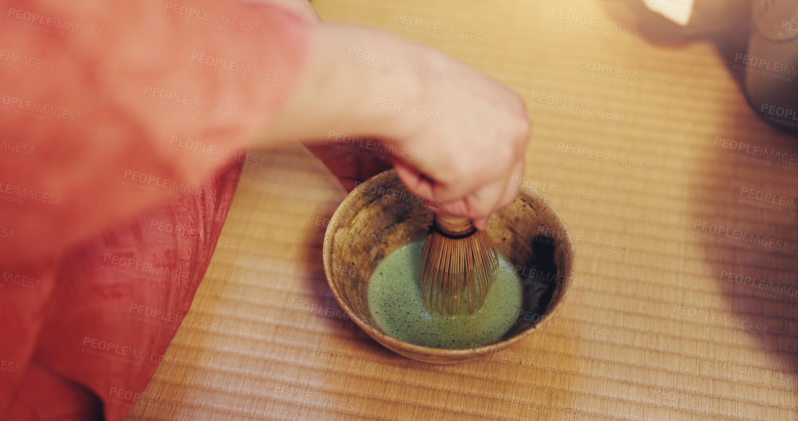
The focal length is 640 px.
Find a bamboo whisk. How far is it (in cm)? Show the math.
Location: (456, 266)
Edge pixels: (455, 315), (457, 217)
Span in pixels = √((457 − 455)² + (315 − 217)²) = 98 px
True span ≈ 5.6 cm
Distance = focal length × true span ÷ span in pixels = 640 × 5.6 ÷ 98 = 36.6 cm
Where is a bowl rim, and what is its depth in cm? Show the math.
Location: (422, 348)
Edge pixels: (324, 267), (563, 298)
Span in pixels = √((563 − 324)² + (298 − 267)²) = 241 px
True span ≈ 11.8 cm
Distance = focal length × true span ÷ span in pixels = 640 × 11.8 ÷ 241 = 31.3 cm
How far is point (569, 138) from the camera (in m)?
0.491
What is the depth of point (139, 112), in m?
0.248
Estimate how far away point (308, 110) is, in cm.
25.5
